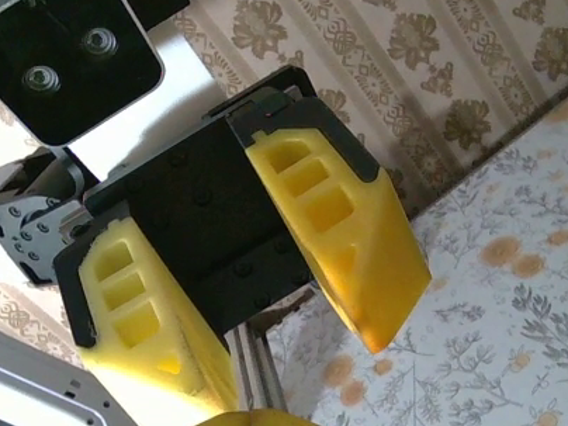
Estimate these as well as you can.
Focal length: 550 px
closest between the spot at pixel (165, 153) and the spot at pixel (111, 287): the spot at pixel (111, 287)
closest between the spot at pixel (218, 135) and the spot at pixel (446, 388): the spot at pixel (218, 135)
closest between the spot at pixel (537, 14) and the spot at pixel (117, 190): the spot at pixel (117, 190)
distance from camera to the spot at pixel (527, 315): 48.1cm
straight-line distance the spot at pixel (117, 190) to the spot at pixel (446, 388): 39.3cm
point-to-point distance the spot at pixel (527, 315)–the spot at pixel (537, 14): 43.0cm
